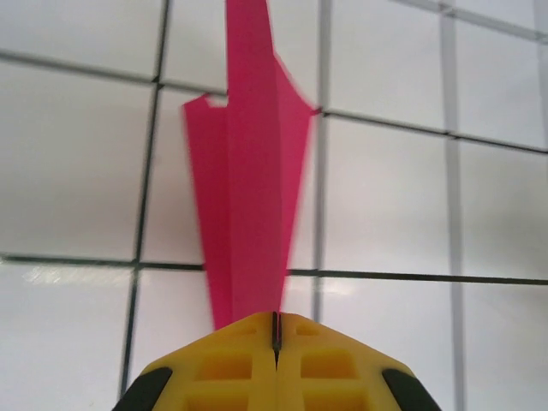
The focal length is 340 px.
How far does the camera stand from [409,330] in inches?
8.26

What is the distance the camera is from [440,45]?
25.0cm

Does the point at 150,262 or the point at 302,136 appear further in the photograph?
the point at 302,136

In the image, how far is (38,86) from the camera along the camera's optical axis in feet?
0.564

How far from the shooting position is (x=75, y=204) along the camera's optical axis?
16.9cm

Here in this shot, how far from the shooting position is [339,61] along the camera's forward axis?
0.224 meters

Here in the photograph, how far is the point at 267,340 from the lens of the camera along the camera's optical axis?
0.075 m

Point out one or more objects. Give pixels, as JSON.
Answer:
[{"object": "plane", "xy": [253, 188]}]

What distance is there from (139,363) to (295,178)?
0.419 feet

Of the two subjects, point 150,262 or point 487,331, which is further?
point 487,331

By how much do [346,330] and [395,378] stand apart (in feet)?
0.475

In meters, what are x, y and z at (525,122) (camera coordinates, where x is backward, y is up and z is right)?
(-0.263, 0.067, 0.199)

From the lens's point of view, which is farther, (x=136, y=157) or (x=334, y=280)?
(x=334, y=280)

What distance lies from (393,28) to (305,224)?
0.158 meters

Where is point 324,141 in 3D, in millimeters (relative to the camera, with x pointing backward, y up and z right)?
(-212, 41, 32)

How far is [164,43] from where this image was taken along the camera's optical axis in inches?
7.61

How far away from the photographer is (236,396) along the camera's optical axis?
0.193ft
